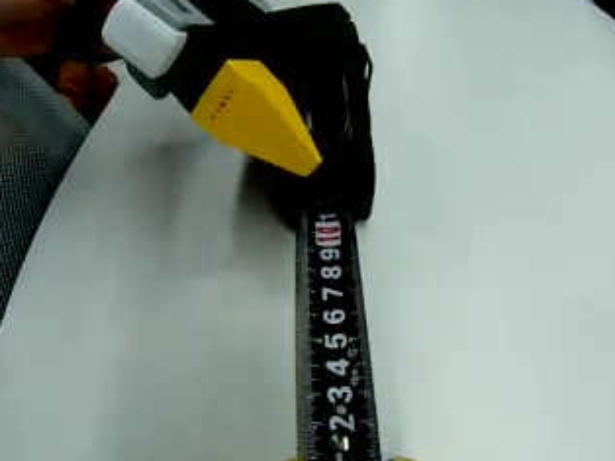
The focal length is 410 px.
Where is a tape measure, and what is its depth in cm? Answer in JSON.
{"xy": [339, 446], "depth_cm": 11.6}
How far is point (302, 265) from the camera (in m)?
0.16
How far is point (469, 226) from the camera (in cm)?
18.4
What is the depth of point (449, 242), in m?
0.18
